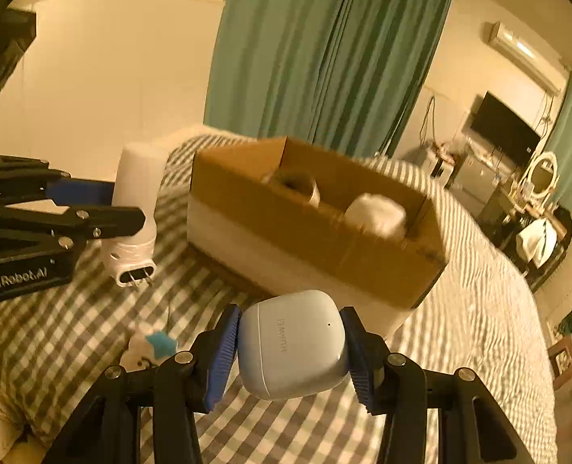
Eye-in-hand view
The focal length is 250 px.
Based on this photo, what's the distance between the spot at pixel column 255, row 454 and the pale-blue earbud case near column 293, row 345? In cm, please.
About 10.0 centimetres.

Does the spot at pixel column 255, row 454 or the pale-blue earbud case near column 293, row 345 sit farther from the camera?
The spot at pixel column 255, row 454.

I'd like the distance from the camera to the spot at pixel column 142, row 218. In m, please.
About 0.110 metres.

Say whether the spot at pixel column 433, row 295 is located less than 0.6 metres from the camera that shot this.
Yes.

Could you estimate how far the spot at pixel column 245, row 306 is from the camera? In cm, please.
About 20.4 centimetres.

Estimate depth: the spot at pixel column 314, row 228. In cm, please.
About 15.1 centimetres.

